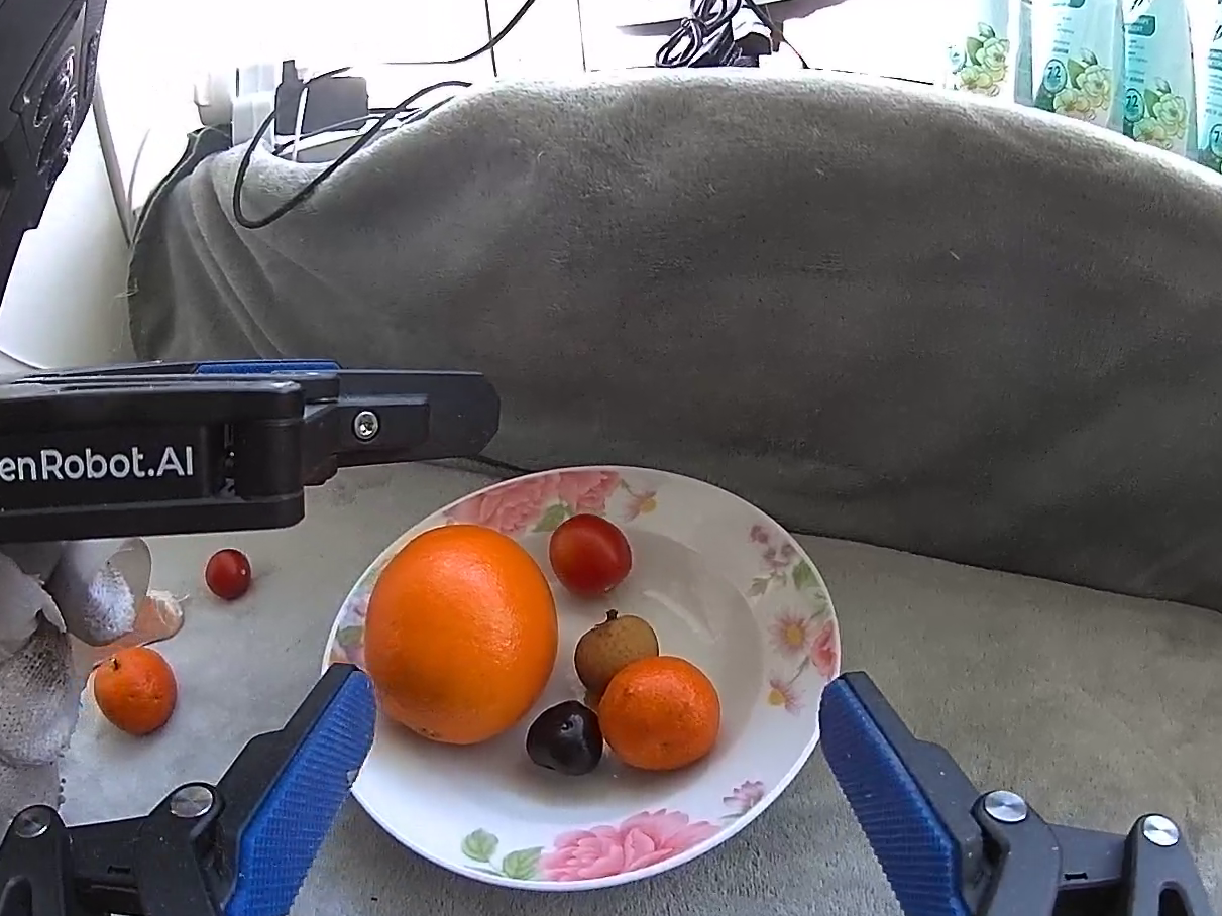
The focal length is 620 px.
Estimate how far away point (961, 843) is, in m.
0.060
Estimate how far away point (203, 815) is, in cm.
6.4
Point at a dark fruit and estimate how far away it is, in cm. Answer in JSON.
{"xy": [564, 736], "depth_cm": 18.2}
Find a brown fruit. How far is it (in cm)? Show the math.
Pixel: (620, 642)
Opposite edges: (576, 672), (647, 623)
Apparent size = √((647 - 576)² + (672 - 623)²) = 86 px
Physical size ≈ 2.9 cm
Depth = focal length × physical size / apparent size = 620 × 2.9 / 86 = 20.9 cm
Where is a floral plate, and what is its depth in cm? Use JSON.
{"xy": [732, 595], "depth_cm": 22.9}
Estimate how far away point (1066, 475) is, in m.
0.200
